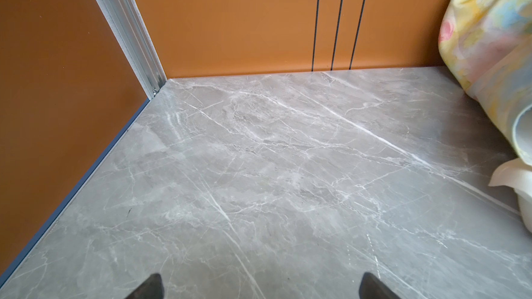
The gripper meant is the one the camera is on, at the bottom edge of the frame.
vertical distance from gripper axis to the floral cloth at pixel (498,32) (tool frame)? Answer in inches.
up by 4.7
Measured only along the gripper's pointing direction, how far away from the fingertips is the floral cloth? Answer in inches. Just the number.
9.3
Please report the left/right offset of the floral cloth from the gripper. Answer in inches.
right by 11.9
